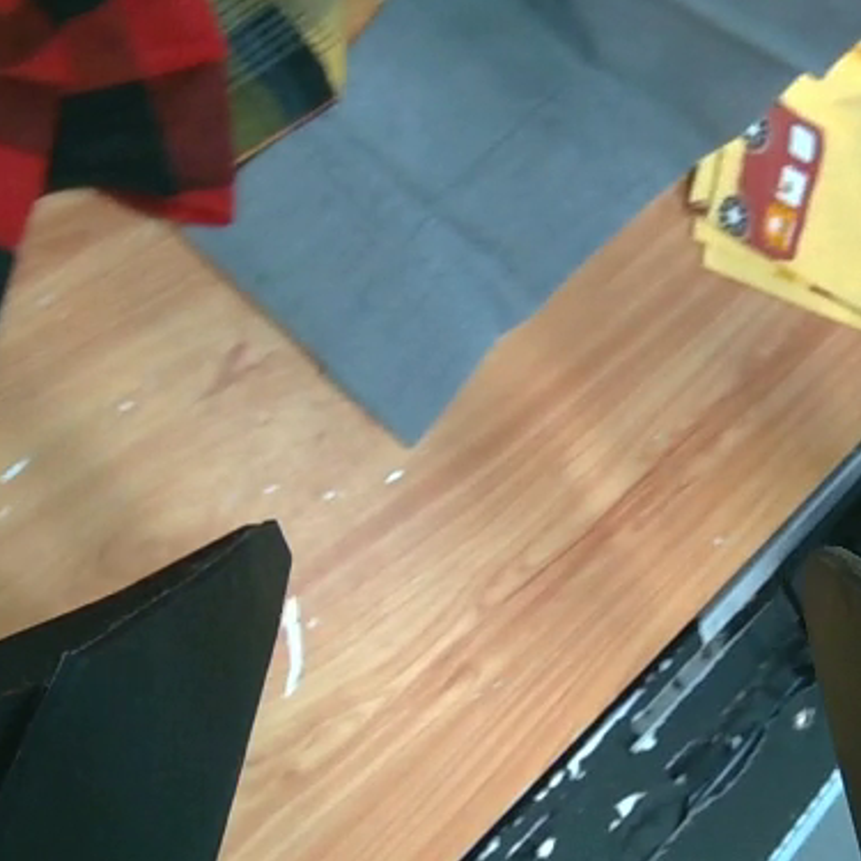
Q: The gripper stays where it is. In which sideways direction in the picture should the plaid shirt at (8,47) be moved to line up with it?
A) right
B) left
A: A) right
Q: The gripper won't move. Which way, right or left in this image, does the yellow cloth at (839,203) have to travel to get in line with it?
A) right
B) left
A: B) left
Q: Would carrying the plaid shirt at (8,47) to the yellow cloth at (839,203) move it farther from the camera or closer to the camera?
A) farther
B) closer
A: A) farther
